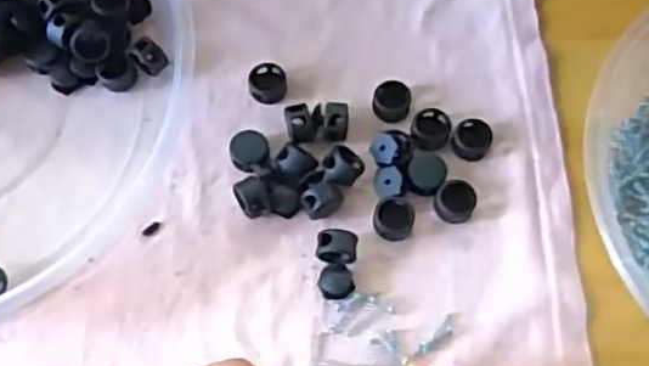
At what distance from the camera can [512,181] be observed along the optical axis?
1.114 ft

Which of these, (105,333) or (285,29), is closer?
(105,333)

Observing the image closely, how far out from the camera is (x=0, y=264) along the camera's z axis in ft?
1.034

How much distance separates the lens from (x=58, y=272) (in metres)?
0.319

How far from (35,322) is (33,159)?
0.074 metres

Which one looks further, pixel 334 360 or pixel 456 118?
pixel 456 118

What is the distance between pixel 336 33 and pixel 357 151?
0.208 feet

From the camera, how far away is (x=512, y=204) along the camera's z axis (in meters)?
0.336

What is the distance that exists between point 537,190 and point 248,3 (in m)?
0.161

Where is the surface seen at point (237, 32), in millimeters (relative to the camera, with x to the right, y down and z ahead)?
(-41, -71, 364)

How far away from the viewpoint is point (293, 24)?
367 millimetres

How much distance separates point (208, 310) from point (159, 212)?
0.049 metres

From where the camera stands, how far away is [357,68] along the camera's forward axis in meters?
0.361

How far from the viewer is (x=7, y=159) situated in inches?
13.34

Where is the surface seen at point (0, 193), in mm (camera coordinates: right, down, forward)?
(-142, 5, 333)

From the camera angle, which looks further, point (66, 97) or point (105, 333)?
point (66, 97)

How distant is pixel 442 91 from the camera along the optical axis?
0.357m

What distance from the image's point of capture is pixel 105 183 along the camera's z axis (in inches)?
13.29

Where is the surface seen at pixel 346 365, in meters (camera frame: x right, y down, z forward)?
(0.009, 0.072, 0.306)

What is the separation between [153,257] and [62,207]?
47mm
